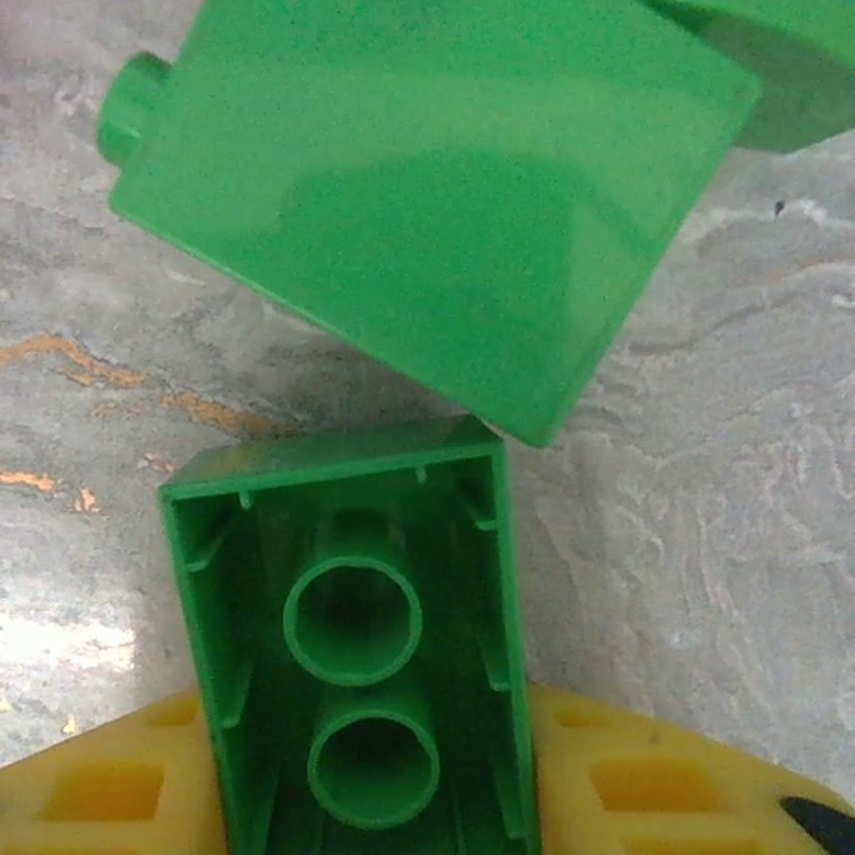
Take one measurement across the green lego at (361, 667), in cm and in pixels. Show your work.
Physical size ≈ 3.3 cm
Opposite edges: (200, 682), (523, 652)
Size in the image = √((523 − 200)² + (682 − 652)²) = 324 px
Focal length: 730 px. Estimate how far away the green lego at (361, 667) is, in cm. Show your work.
Depth = focal length × physical size / size in the image = 730 × 3.3 / 324 = 7.4 cm
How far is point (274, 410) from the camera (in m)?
0.087
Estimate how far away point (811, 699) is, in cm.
9.5
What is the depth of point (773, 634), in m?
0.094
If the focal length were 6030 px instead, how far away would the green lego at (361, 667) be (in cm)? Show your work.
Depth = focal length × physical size / size in the image = 6030 × 3.3 / 324 = 61.4 cm
